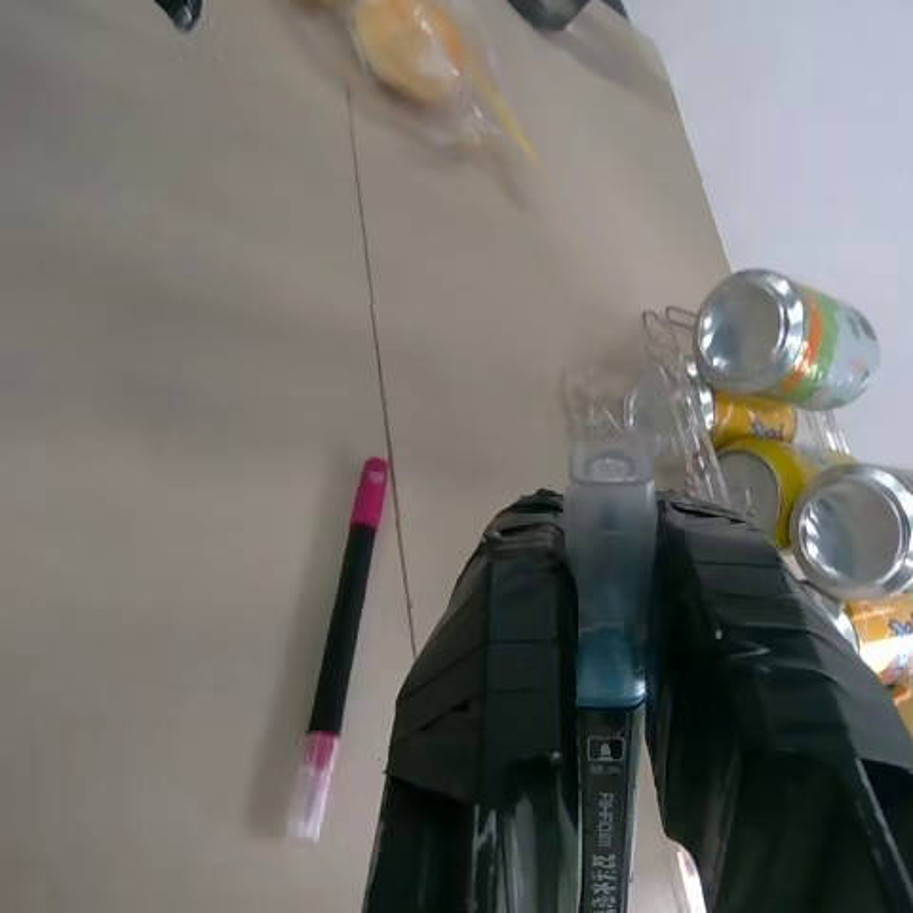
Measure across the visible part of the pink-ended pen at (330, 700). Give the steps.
Real size ≈ 14.2 cm
Edges: (302, 837), (380, 459)
Size in the image = sqrt((380 - 302)^2 + (837 - 459)^2) = 386 px
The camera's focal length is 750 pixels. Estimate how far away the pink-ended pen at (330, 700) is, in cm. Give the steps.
Distance from the camera = focal length * real size / size in the image = 750 * 14.2 / 386 = 27.6 cm
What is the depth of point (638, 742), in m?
0.089
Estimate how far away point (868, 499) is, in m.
0.323
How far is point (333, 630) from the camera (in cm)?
27.1
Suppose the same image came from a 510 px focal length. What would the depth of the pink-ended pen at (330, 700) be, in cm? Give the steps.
Distance from the camera = focal length * real size / size in the image = 510 * 14.2 / 386 = 18.8 cm
